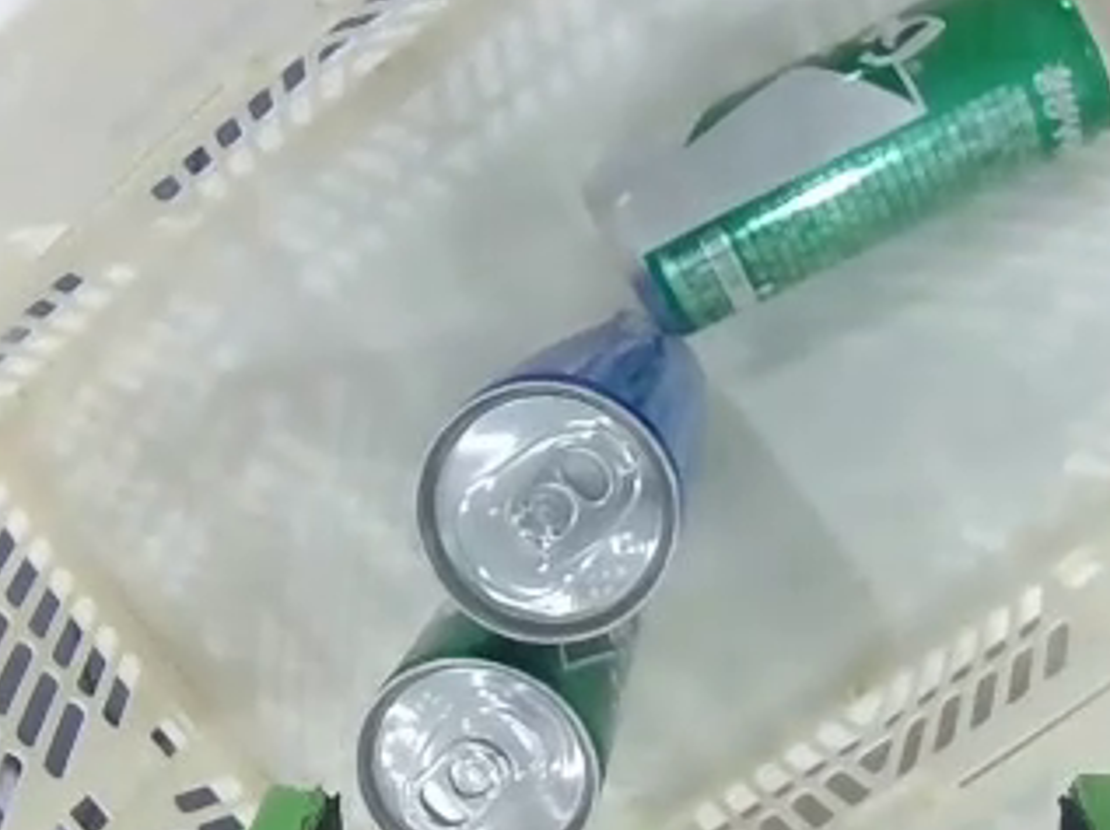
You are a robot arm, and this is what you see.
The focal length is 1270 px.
### what's the real distance the blue can near [555, 499] to the green can near [884, 145]
[1] 64 millimetres [2] 90 millimetres [3] 128 millimetres [4] 45 millimetres
3

### If I'm looking through this camera, how far away is the blue can near [555, 499]?
[1] 240 millimetres [2] 476 millimetres
1

### Estimate the camera's range to the green can near [884, 145].
[1] 298 millimetres [2] 143 millimetres
1

### How wide does the green can near [884, 145] measure?
[1] 102 millimetres [2] 47 millimetres
2

